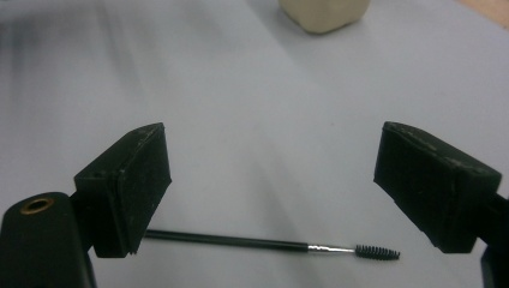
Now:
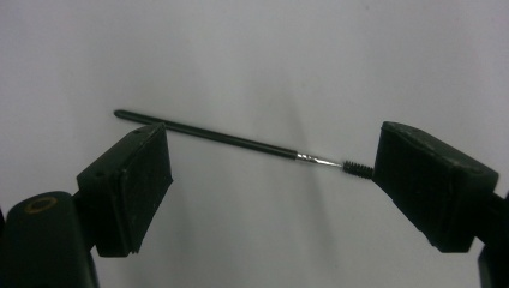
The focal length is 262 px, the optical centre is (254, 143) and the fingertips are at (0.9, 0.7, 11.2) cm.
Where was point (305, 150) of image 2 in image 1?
[316, 241]
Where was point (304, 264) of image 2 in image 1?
out of view
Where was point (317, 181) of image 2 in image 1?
[330, 270]
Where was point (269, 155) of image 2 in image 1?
[279, 251]
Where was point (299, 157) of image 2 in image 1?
[311, 249]
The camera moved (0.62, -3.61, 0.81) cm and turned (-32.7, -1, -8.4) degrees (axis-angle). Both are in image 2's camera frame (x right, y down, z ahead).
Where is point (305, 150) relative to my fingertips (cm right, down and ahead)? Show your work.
Match in image 1: (316, 241)
Lens distortion: small
Without the rotation = (316, 241) rotated by (32.7, 1, 8.4) degrees = (314, 95)
Shift in y = 95 - 150 = -55 px
Pixels from centre = 95 - 143 = -48 px
Depth = (focal length × move down - pixels from centre × move ahead) / shift = (262 × (-3.61) - (-48) × 0.81) / (-55) = (-945.82 - (-38.88)) / (-55) = -906.94 / (-55) = 16.5 cm
Right of the camera = (x - centre x) × depth / focal length = (305 - 254) × 16.5 / 262 = 3.2 cm
Down from the camera = (y - centre y) × depth / focal length = (150 - 143) × 16.5 / 262 = 0.4 cm
From the fingertips = (right, down, depth) - fingertips = (3.2, 0.4, 16.5) - (0.9, 0.7, 11.2) = (2.3, -0.3, 5.3) cm
If I closed now, would that point be between the fingertips? no
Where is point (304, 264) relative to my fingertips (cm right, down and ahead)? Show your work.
Match in image 1: out of view, so can't triangulate
Estimated depth ≈ 16.3 cm
Right of the camera = (x - centre x) × depth / focal length = (304 - 254) × 16.3 / 262 = 3.1 cm
Down from the camera = (y - centre y) × depth / focal length = (264 - 143) × 16.3 / 262 = 7.5 cm
From the fingertips = (right, down, depth) - fingertips = (3.1, 7.5, 16.3) - (0.9, 0.7, 11.2) = (2.2, 6.8, 5.1) cm
If I closed now, would that point be between the fingertips? no
